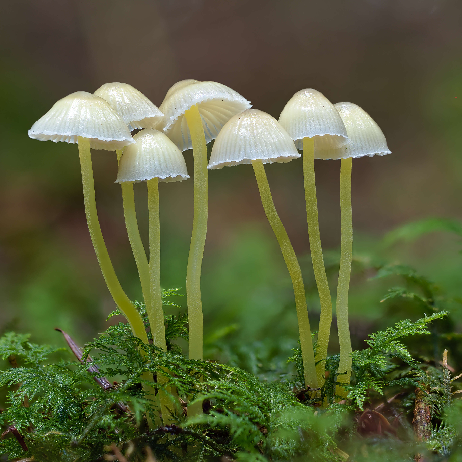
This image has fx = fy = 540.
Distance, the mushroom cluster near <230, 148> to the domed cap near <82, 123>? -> 2.0 cm
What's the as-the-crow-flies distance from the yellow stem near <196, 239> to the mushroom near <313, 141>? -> 2.2 cm
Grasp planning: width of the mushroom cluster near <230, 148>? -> 4.8 cm
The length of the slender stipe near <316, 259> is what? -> 3.6 cm
